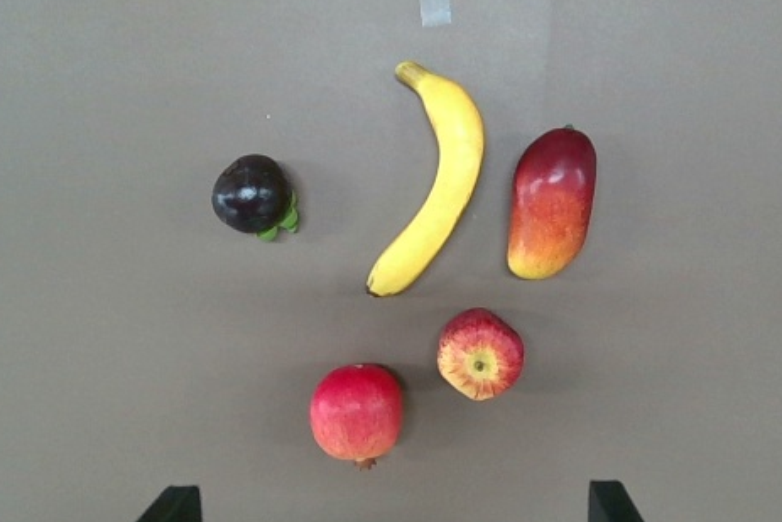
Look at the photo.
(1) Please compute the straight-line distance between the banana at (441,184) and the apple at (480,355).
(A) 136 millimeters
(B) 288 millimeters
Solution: A
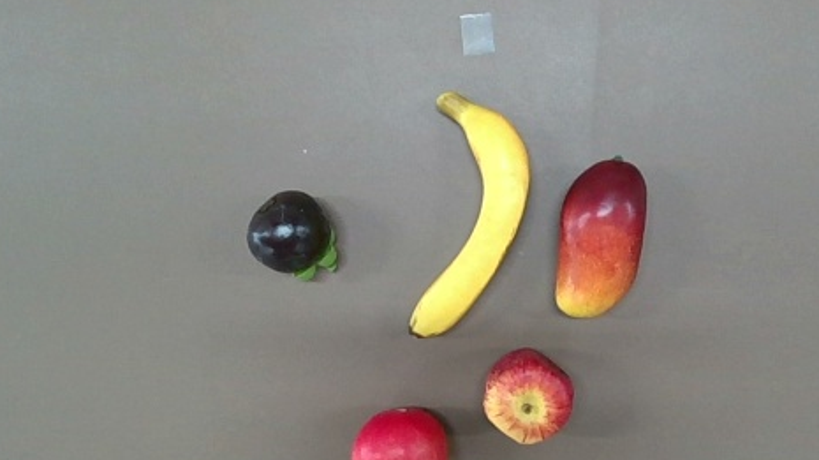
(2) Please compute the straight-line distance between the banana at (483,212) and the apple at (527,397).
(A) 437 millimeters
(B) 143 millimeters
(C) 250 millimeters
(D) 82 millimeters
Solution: B
